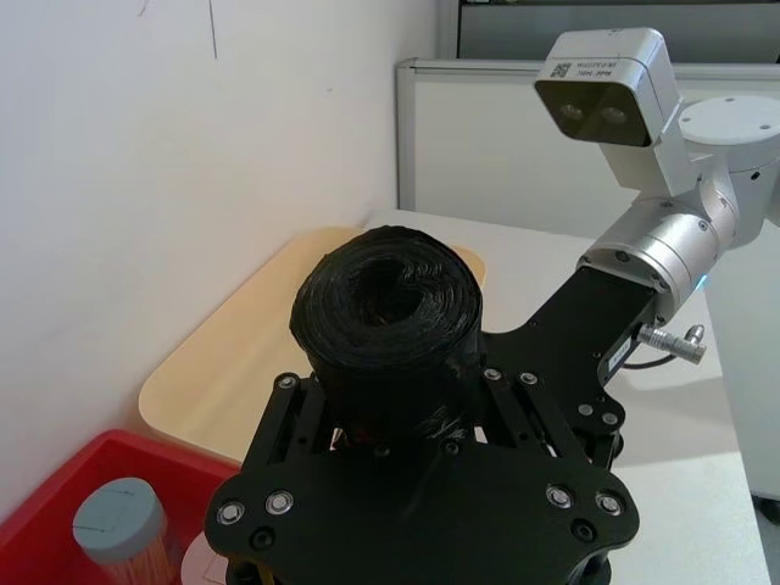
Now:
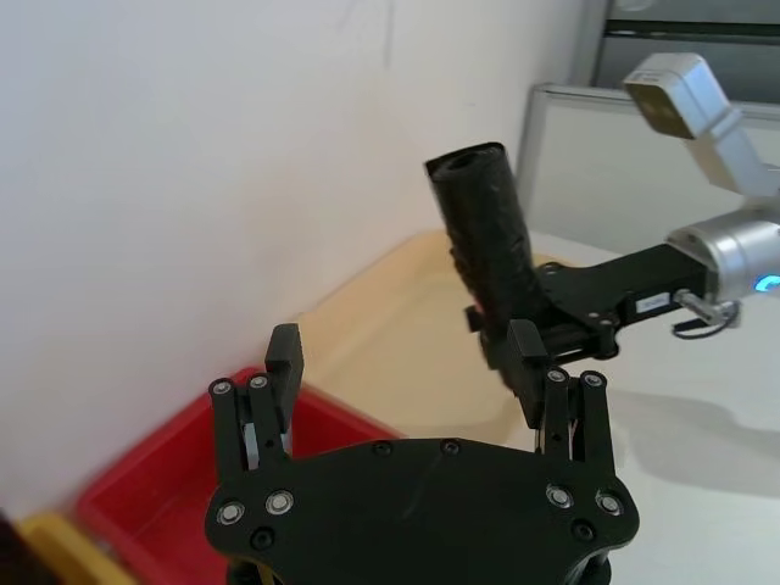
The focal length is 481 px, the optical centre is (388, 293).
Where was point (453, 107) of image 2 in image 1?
[312, 96]
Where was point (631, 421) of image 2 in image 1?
hidden
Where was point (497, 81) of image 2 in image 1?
[357, 61]
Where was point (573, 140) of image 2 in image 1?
[446, 115]
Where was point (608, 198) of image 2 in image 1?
[489, 169]
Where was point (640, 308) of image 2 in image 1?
moved
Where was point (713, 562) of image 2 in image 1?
hidden
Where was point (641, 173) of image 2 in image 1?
[516, 142]
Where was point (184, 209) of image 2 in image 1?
out of view
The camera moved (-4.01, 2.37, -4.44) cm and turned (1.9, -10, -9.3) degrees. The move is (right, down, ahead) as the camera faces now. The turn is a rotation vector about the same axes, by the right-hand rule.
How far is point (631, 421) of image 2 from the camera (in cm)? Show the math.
Same point in image 1: hidden, so can't triangulate
Depth by eye: about 54.5 cm
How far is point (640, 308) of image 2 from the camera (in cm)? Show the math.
Same point in image 1: it moved, so can't triangulate
Depth by eye: about 29.7 cm
